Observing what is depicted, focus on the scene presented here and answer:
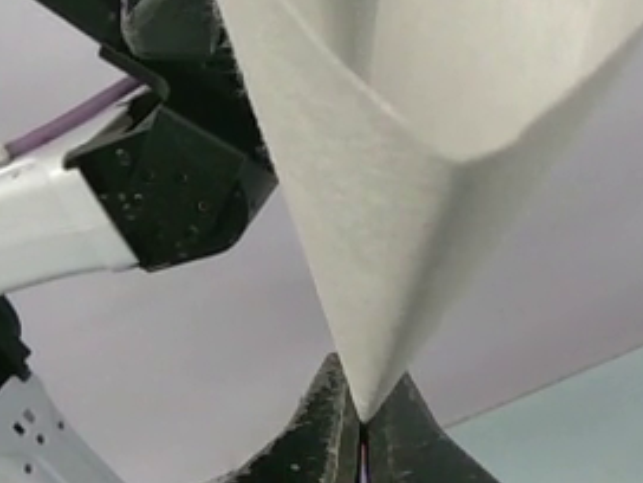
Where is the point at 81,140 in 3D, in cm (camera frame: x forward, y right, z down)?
(36.6, -9.3, -3.9)

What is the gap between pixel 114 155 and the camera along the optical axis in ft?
1.127

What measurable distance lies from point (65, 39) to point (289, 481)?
2.286 feet

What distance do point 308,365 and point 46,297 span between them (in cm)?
25.2

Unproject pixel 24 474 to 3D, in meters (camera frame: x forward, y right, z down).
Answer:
(0.524, -0.166, 0.131)

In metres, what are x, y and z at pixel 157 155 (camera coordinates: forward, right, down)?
(0.336, -0.058, -0.031)

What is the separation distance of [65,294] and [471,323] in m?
0.383

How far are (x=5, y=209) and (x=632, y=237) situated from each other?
2.107ft

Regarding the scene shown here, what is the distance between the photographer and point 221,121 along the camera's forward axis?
0.329 meters

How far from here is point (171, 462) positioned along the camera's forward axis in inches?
37.22

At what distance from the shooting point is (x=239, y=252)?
33.26 inches

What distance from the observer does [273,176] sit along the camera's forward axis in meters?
0.353

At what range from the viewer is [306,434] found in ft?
0.347

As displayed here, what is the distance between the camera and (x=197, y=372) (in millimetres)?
899

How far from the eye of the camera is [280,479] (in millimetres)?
92

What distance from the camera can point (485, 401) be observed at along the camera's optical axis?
937mm
